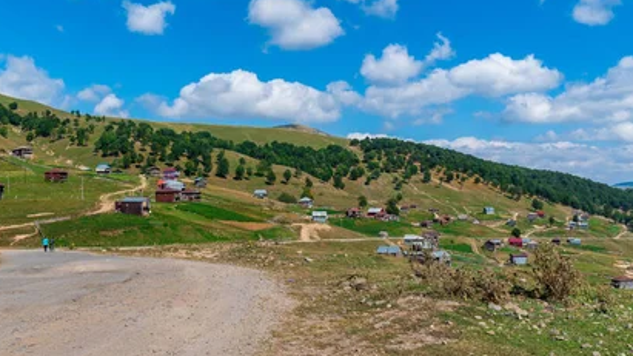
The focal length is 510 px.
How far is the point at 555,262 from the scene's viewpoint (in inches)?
1228

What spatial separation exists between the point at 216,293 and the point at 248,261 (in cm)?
2385

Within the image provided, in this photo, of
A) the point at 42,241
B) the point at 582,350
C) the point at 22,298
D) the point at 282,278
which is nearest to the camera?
the point at 582,350

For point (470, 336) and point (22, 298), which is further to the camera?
point (22, 298)

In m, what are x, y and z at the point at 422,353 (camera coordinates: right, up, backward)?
(4.24, -7.11, -20.72)

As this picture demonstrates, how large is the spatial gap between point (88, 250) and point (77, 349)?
53281mm

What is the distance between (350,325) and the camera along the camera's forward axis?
2607cm

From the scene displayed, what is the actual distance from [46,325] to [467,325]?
20722 mm

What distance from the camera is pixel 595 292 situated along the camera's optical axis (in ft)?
106

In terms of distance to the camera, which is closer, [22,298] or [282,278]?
[22,298]

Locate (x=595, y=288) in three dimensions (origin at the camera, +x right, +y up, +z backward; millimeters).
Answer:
(17192, -6934, -32795)

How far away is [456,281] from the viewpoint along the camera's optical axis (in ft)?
101

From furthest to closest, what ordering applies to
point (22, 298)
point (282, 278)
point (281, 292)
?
point (282, 278) → point (281, 292) → point (22, 298)

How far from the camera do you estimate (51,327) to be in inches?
962

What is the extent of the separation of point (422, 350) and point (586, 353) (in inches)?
244

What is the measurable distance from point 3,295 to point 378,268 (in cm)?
3757

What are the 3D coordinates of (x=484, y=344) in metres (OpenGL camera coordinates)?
(6.94, -6.96, -21.61)

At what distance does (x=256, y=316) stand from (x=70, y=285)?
1814 cm

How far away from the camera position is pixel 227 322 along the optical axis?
27.0 metres

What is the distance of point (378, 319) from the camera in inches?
1049

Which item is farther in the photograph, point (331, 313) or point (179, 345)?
point (331, 313)

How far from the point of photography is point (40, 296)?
3295 cm

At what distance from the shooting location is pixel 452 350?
2089 cm
